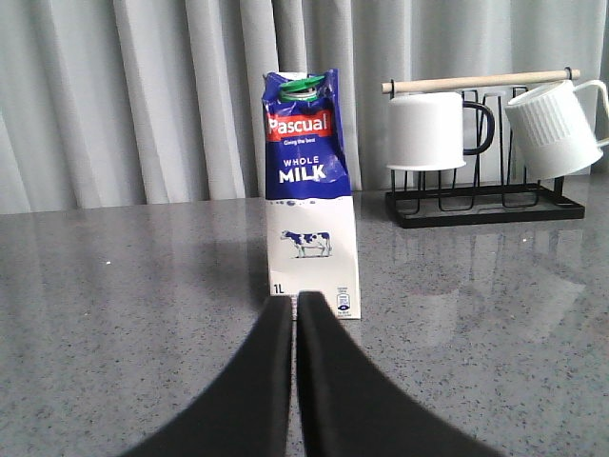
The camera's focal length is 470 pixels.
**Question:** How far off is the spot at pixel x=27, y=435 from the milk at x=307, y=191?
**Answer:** 23.8 centimetres

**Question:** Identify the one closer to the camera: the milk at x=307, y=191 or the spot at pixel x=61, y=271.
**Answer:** The milk at x=307, y=191

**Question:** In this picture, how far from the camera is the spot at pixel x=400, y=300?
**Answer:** 41.8 centimetres

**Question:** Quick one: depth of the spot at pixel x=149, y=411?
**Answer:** 29.9 centimetres

